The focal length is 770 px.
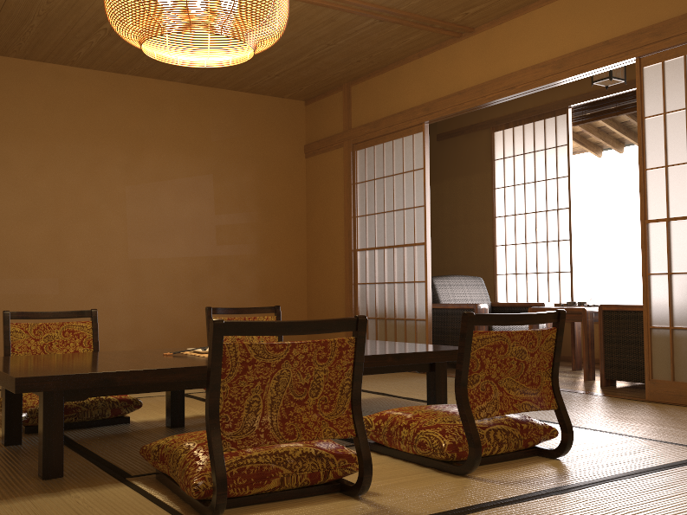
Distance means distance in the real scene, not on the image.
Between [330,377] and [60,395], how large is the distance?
39.2 inches

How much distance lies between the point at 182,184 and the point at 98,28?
169 centimetres

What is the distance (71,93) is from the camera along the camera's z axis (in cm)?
627

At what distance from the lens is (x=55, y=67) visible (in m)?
6.22

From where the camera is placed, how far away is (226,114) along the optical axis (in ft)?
23.0

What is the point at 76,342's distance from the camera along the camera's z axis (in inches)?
162

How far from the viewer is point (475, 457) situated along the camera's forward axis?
2493mm

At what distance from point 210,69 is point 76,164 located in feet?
4.43

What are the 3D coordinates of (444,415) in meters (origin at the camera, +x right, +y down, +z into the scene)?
(0.37, 0.58, 2.83)

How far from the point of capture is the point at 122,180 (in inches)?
255

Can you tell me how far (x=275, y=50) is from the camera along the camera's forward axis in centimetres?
594

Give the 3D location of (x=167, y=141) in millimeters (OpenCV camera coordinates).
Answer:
(-1535, -1013, 6705)

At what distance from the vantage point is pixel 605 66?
4527 mm

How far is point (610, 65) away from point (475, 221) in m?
3.48

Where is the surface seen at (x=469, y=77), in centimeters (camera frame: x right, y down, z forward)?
(90, -130, 552)

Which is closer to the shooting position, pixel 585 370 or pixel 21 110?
pixel 585 370

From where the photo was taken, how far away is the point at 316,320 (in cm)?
219

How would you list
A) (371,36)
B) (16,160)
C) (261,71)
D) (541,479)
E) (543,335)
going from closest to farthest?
(541,479)
(543,335)
(371,36)
(16,160)
(261,71)

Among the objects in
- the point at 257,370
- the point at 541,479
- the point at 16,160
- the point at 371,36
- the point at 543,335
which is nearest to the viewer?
the point at 257,370

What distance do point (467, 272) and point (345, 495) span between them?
5.83 metres

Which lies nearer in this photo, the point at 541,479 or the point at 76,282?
the point at 541,479

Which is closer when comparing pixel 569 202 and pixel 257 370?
pixel 257 370

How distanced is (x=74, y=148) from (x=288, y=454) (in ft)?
15.4
